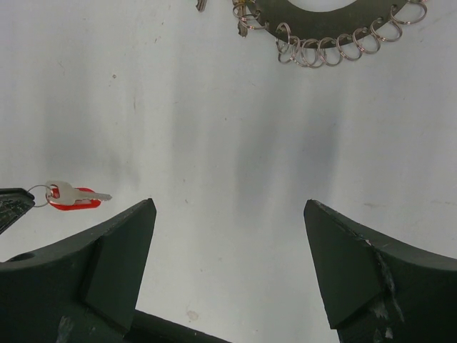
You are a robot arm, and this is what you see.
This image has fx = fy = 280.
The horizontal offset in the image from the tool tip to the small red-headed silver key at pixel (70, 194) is 12.8 centimeters to the left.
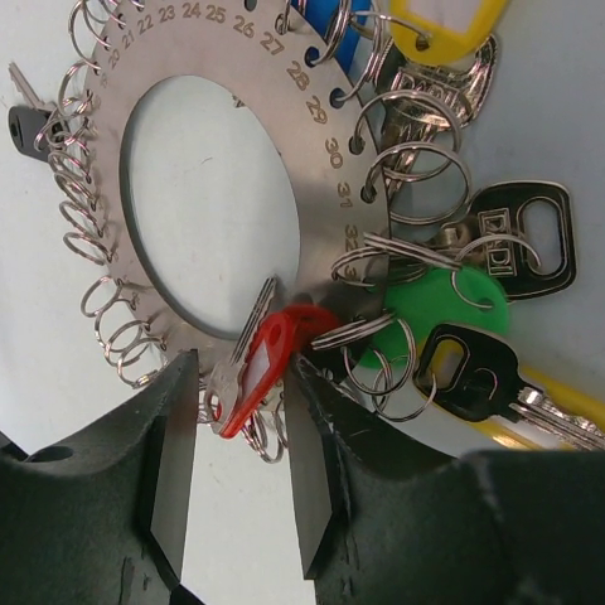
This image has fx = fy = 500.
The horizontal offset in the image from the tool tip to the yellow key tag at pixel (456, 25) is 4.3 centimeters to the right.
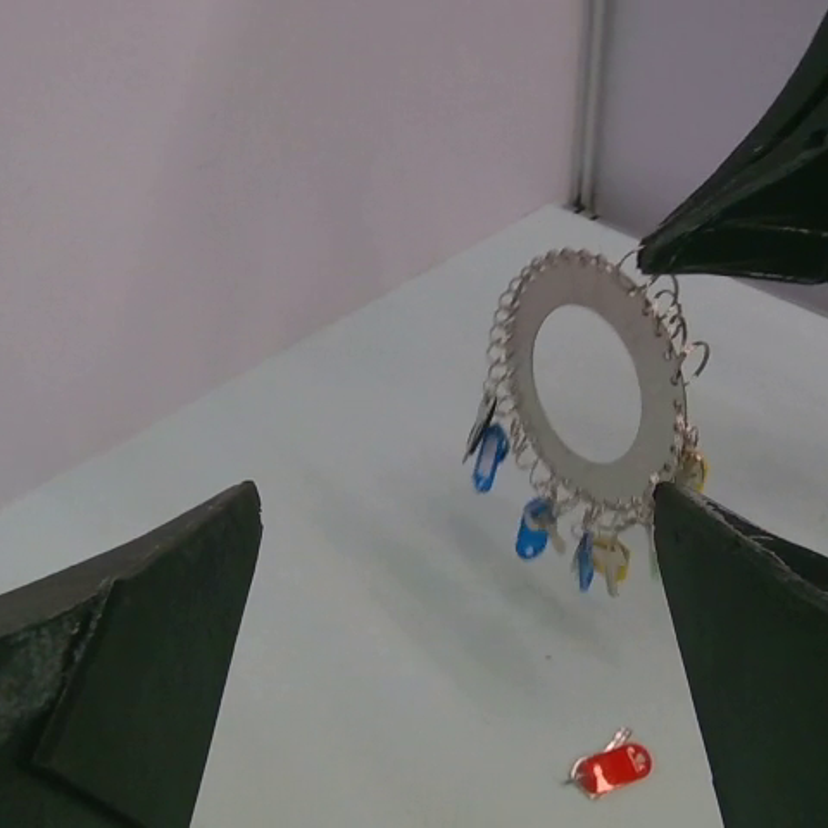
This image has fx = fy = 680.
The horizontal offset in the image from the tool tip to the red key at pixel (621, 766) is 10.6 centimeters to the right.
